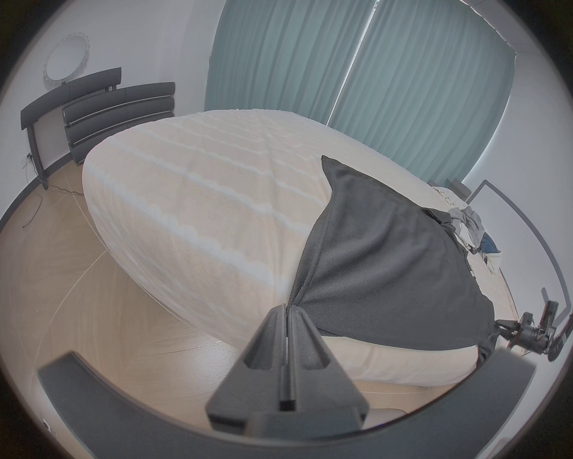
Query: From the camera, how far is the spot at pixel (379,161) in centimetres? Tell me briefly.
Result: It's about 69.9 cm away.
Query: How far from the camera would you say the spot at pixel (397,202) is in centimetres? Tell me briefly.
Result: Around 30.4 cm.
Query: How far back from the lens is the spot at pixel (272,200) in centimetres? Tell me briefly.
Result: About 20.5 cm.
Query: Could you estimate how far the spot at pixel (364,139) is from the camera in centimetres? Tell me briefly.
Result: Close to 136.4 cm.
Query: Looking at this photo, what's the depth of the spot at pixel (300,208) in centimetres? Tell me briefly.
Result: I'd estimate 21.5 cm.
